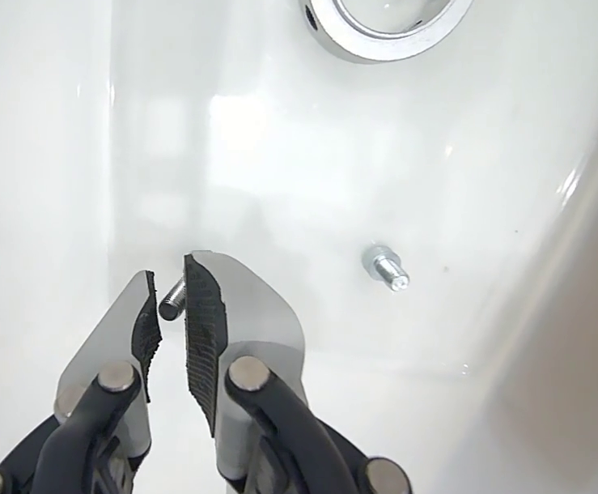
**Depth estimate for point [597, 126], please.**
Approximately 15.7 cm.

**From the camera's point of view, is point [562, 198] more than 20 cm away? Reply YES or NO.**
NO.

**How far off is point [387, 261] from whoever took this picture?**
Approximately 16.0 cm.

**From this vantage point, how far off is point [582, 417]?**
Approximately 14.8 cm.

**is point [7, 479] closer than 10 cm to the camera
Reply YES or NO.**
YES.

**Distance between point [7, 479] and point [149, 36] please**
Approximately 12.8 cm.

